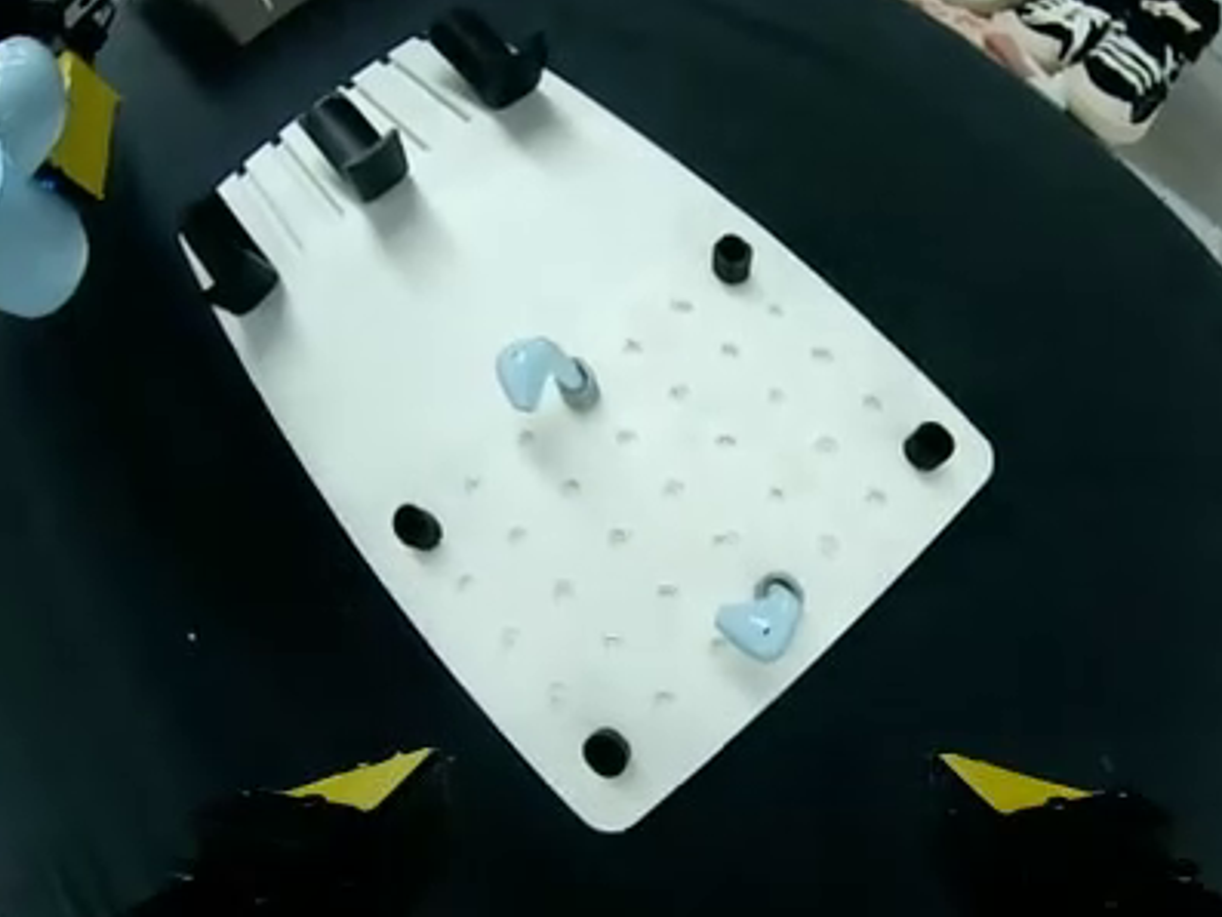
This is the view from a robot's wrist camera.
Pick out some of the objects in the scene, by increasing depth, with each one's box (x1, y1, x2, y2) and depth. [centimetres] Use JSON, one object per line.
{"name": "light blue plastic peg", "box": [714, 575, 803, 662], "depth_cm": 13.8}
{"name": "light blue plastic peg", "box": [496, 338, 600, 412], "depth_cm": 14.9}
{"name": "black plastic holder", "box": [302, 92, 409, 203], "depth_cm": 16.8}
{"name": "black cylindrical peg", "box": [902, 422, 954, 474], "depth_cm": 16.9}
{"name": "black plastic holder", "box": [182, 194, 280, 314], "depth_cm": 16.9}
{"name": "black plastic holder", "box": [428, 6, 548, 111], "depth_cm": 17.6}
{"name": "white pegboard", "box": [219, 40, 994, 831], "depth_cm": 17.9}
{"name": "black cylindrical peg", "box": [711, 234, 754, 286], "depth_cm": 18.4}
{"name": "black sneaker", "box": [1065, 3, 1185, 145], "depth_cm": 45.2}

